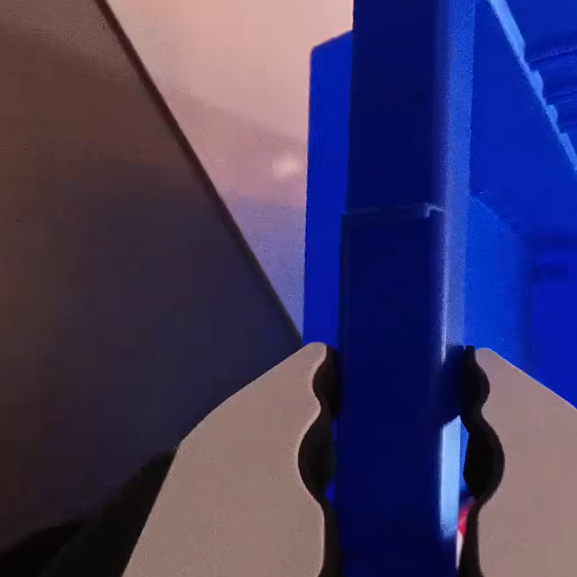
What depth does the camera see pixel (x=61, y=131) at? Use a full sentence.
The depth of pixel (x=61, y=131) is 19.9 cm.
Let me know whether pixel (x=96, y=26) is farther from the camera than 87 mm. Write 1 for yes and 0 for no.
1
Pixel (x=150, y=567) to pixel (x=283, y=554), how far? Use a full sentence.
The Euclidean distance from pixel (x=150, y=567) to pixel (x=283, y=554) measures 1.7 cm.
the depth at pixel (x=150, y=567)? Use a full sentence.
Pixel (x=150, y=567) lies at roughly 7.4 cm from the camera.
